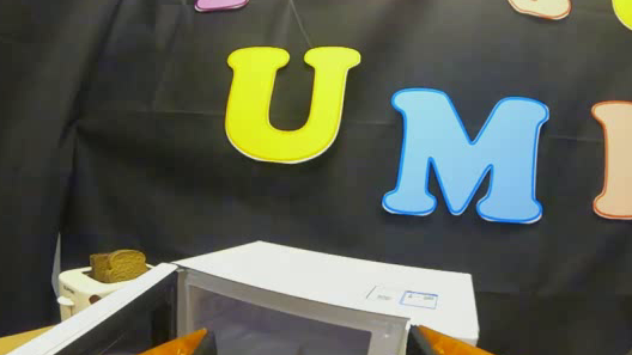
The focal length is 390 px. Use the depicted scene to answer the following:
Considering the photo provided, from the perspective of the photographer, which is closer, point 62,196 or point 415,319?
point 415,319

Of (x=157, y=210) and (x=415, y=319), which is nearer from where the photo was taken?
(x=415, y=319)

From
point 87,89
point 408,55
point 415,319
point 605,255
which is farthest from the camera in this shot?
point 87,89

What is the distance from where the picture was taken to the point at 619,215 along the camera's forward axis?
63.2 centimetres

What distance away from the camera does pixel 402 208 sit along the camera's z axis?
793 millimetres

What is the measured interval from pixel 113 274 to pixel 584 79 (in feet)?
3.606

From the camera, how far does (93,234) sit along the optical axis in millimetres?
915

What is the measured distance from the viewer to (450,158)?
0.774 meters

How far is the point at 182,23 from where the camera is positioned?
1010 mm

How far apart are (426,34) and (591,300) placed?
0.793m

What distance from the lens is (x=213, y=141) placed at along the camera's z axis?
0.938 metres

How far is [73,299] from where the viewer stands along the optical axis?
0.523 metres

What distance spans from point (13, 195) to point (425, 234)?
3.626 feet

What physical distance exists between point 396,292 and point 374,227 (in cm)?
34.2

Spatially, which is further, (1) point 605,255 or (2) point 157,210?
(2) point 157,210

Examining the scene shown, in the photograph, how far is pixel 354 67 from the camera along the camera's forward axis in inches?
34.18

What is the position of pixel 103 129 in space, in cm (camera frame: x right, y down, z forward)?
(-62.5, -16.0, 99.2)

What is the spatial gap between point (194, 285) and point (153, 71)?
2.555 feet

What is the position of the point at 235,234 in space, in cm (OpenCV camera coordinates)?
(-19.5, 15.8, 89.7)

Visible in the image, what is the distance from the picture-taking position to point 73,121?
992 millimetres

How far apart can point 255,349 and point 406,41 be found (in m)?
0.814

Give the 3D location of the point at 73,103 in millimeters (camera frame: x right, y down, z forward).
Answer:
(-736, -256, 972)

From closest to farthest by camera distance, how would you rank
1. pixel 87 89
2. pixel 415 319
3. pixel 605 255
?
1. pixel 415 319
2. pixel 605 255
3. pixel 87 89
